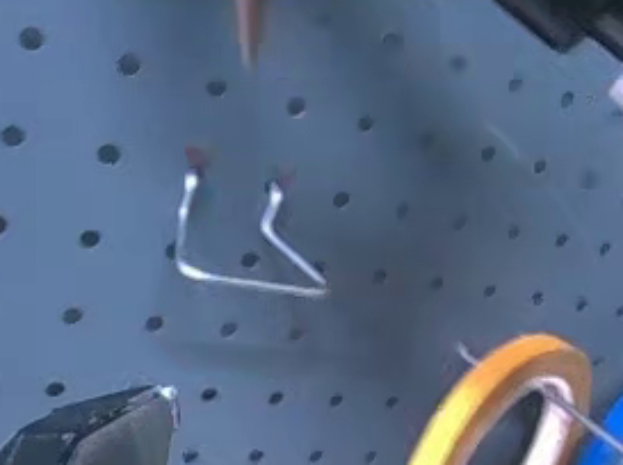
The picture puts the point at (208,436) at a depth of 0.295 m.
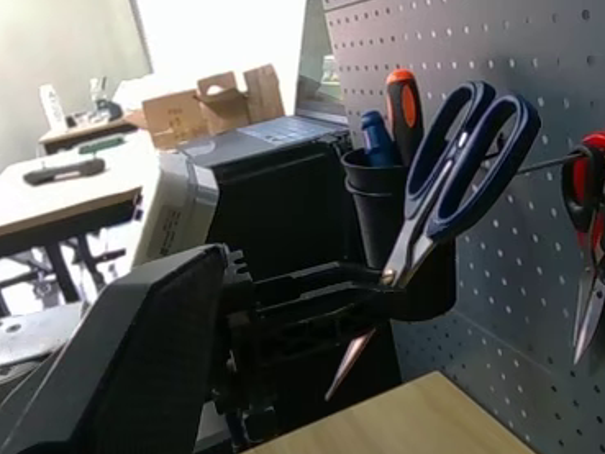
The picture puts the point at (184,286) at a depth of 0.091 m.
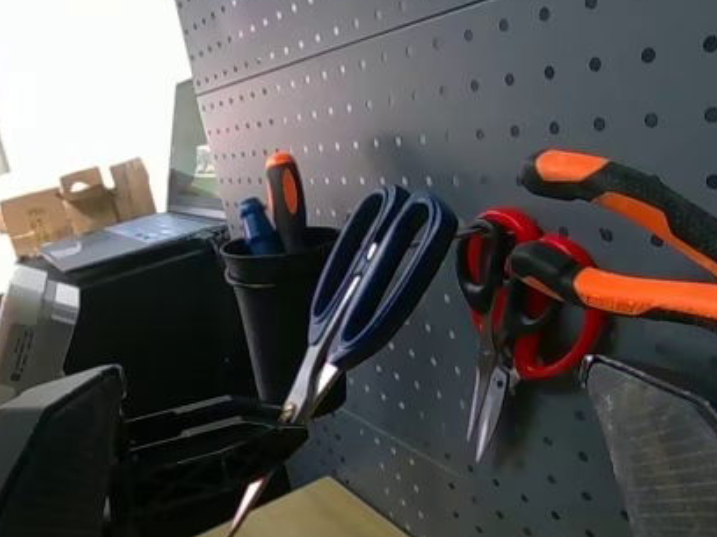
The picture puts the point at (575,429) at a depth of 0.360 m.
